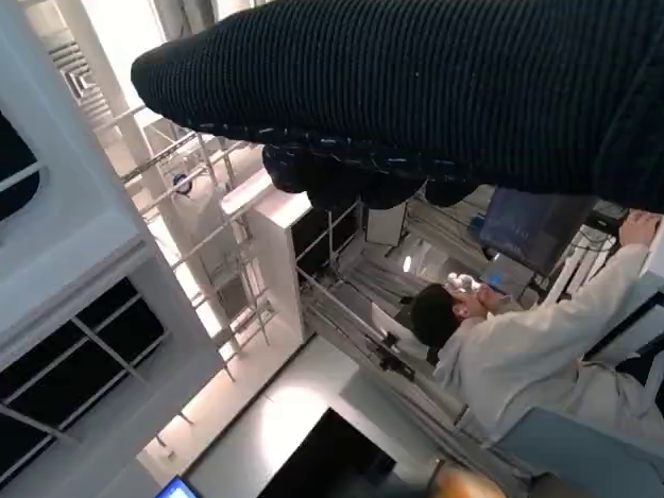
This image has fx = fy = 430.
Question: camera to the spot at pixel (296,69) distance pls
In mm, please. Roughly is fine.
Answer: 70

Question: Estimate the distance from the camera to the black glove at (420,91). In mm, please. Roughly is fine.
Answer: 63

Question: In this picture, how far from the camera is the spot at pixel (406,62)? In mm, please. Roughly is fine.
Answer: 63

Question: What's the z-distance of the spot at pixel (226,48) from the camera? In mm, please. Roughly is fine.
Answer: 76

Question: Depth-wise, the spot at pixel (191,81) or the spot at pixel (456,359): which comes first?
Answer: spot at pixel (191,81)

